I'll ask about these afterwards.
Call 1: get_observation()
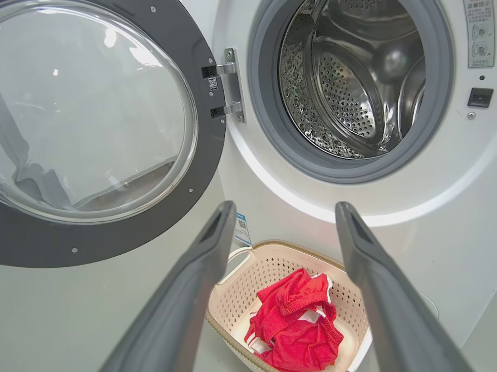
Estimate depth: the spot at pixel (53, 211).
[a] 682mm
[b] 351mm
[b] 351mm
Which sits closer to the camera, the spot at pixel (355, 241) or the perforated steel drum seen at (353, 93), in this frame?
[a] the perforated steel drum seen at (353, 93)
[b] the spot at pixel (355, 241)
[b] the spot at pixel (355, 241)
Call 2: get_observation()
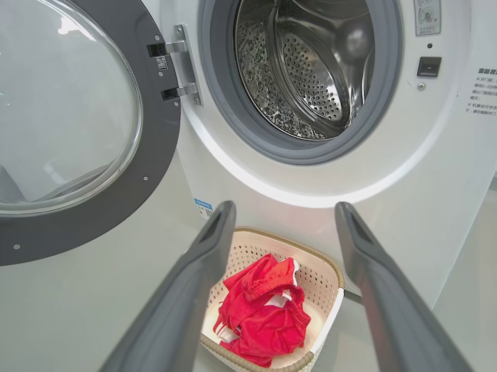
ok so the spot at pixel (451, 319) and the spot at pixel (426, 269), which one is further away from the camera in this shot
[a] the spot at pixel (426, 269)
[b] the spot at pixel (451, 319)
[b] the spot at pixel (451, 319)
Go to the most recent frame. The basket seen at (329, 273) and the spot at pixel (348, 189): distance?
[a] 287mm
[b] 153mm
[b] 153mm
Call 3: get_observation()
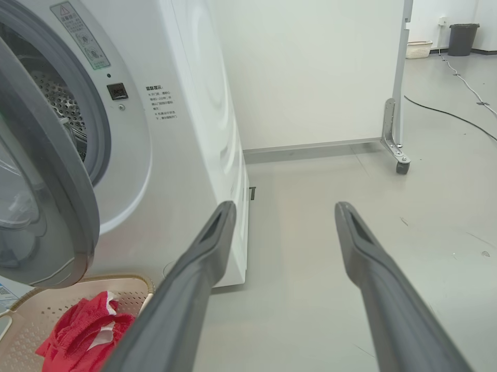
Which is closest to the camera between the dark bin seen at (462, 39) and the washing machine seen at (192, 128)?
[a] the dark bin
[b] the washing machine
[b] the washing machine
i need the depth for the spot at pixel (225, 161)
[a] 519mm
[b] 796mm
[a] 519mm
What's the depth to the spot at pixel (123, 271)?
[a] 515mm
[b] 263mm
[a] 515mm
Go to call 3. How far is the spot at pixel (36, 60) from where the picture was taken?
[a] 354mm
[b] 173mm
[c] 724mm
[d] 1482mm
[a] 354mm
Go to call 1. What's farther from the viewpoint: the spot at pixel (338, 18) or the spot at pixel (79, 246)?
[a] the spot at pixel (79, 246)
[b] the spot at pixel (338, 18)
[b] the spot at pixel (338, 18)
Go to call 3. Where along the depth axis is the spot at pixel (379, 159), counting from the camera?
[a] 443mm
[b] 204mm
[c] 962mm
[c] 962mm
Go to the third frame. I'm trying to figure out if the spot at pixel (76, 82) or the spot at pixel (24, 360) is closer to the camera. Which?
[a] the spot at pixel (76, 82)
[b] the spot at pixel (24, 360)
[a] the spot at pixel (76, 82)
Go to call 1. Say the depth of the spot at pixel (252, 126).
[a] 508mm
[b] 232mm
[a] 508mm
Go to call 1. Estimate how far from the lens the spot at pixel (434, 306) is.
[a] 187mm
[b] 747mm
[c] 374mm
[c] 374mm
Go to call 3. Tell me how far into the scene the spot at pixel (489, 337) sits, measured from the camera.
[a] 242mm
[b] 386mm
[b] 386mm
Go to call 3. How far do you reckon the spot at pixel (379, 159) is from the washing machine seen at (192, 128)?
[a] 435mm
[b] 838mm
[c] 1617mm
[b] 838mm
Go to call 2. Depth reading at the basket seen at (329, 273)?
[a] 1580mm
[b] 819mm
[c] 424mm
[c] 424mm
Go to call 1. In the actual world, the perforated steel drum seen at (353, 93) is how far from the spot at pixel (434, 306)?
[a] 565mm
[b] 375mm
[a] 565mm
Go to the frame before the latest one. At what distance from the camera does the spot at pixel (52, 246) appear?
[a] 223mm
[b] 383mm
[b] 383mm
